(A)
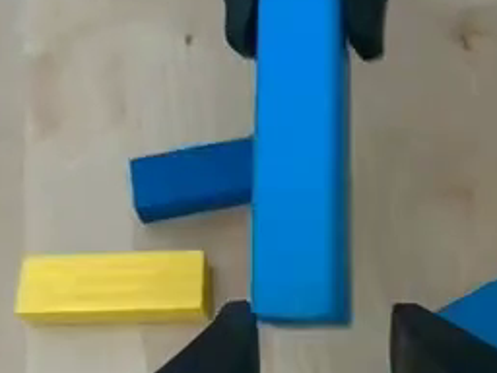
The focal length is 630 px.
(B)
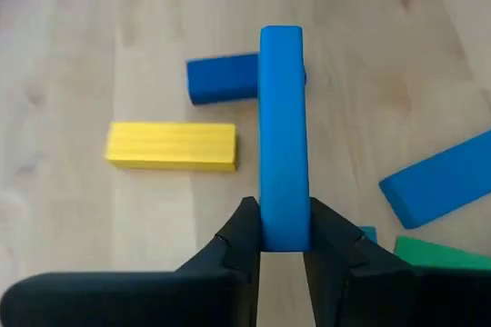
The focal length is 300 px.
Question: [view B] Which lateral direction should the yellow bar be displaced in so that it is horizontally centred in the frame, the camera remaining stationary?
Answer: Right.

